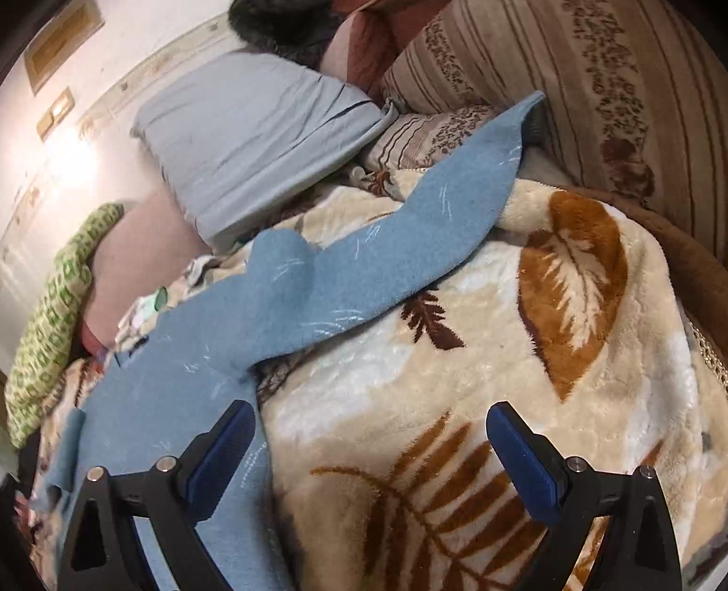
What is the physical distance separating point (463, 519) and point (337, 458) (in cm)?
8.5

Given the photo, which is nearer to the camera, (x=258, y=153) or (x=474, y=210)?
(x=474, y=210)

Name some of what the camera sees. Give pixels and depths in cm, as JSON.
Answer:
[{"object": "grey-blue pillow", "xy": [249, 141], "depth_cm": 41.0}, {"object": "blanket", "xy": [457, 353], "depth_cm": 19.2}]

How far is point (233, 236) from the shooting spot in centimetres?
43.0

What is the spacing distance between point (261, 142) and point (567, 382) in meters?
0.499

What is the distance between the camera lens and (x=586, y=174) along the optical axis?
19.7 centimetres

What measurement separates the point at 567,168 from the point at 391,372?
261 mm

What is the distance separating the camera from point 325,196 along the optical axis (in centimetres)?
44.7

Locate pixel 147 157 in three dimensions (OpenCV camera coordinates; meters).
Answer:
(-0.639, -0.425, 0.617)

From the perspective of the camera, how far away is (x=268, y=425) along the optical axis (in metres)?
0.203

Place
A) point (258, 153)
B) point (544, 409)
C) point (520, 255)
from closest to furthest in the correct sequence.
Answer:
point (544, 409), point (520, 255), point (258, 153)

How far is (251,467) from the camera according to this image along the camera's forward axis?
0.577ft

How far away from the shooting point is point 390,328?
9.08 inches

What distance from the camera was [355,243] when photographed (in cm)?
30.1

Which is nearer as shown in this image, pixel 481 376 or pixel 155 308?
pixel 481 376

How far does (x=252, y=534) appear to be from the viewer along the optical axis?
134mm

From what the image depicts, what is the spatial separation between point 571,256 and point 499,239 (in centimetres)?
8.0

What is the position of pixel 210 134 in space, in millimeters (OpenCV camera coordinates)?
(-273, -295, 413)
